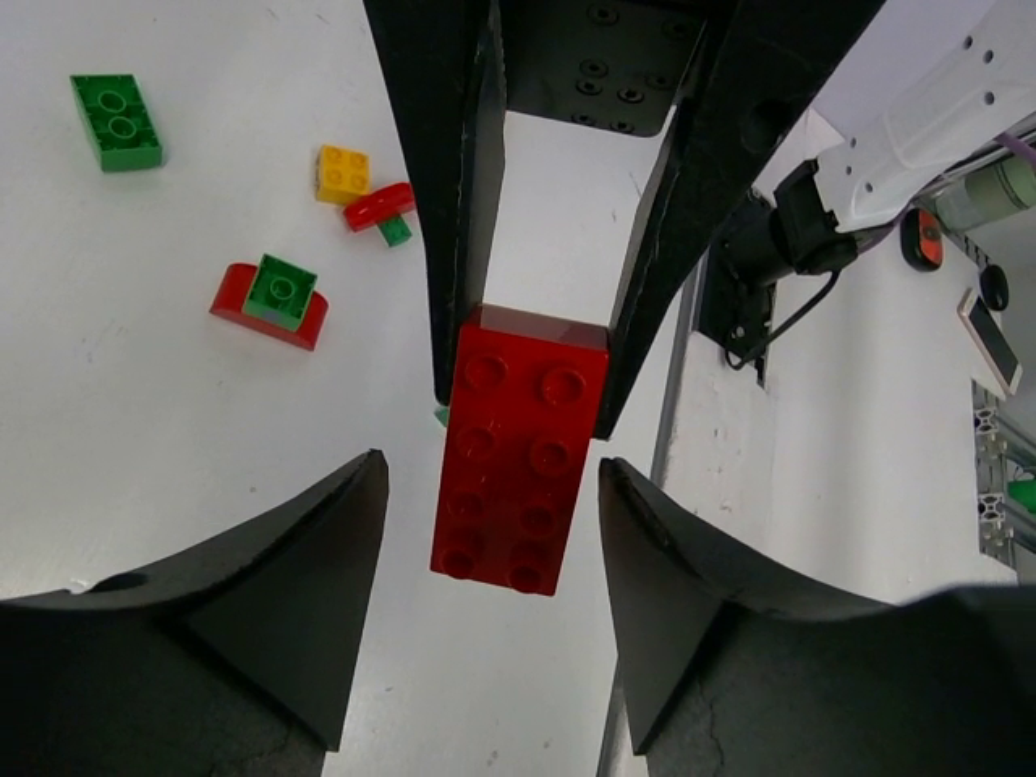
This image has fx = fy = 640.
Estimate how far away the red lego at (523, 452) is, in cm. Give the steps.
True span: about 3.0 cm
Opposite edges: (447, 437), (583, 464)
Apparent span = sqrt((583 - 447)^2 + (464 - 437)^2) = 139 px
Distance from the camera = focal length * true span / apparent span = 640 * 3.0 / 139 = 13.8 cm
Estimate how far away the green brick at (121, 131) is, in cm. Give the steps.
True span: about 5.4 cm
Opposite edges: (99, 74), (136, 169)
Apparent span = sqrt((136 - 99)^2 + (169 - 74)^2) = 102 px
Distance from the camera = focal length * true span / apparent span = 640 * 5.4 / 102 = 33.9 cm
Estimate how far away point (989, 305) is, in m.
0.915
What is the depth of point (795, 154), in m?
0.739
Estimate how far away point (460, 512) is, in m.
0.144
